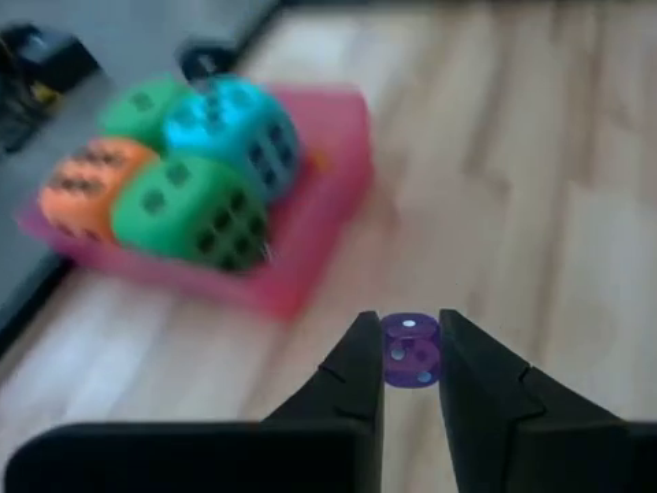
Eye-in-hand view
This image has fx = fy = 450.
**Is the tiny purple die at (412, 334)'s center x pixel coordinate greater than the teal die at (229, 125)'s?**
yes

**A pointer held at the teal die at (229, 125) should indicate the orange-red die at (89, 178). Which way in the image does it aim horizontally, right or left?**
left

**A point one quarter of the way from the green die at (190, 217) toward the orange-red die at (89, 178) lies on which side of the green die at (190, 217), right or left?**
left

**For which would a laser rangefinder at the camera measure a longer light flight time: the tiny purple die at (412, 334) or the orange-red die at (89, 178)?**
the orange-red die

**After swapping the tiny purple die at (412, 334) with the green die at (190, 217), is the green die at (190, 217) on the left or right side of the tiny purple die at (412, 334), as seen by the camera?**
right

